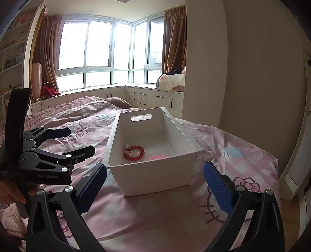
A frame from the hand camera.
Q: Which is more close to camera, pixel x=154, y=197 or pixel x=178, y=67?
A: Pixel x=154, y=197.
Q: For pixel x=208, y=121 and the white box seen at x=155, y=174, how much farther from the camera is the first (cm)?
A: Approximately 77.5 cm.
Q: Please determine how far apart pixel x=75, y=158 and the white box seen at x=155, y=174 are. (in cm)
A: Approximately 13.8 cm.
